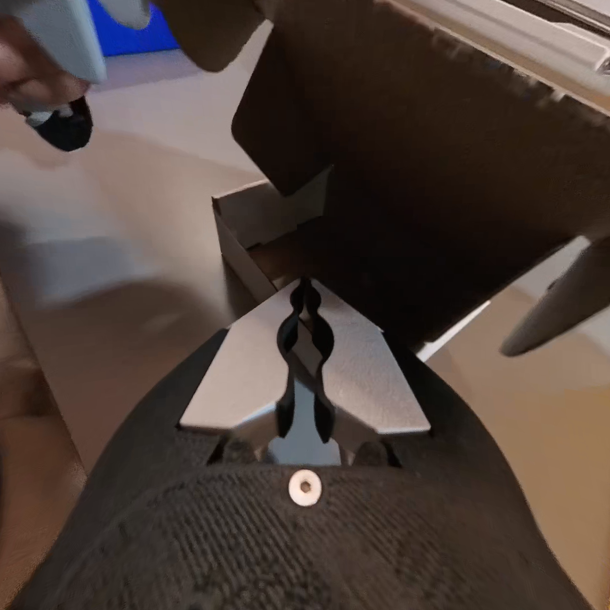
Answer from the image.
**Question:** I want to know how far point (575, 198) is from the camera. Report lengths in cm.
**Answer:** about 7.3 cm

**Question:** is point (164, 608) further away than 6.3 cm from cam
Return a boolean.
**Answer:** false

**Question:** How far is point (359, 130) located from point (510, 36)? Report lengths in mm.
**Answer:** about 184 mm

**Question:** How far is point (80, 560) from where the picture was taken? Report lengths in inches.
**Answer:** about 1.7 in

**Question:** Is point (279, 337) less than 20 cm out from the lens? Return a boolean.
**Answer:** true

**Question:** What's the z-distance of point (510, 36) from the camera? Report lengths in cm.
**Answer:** about 19.6 cm

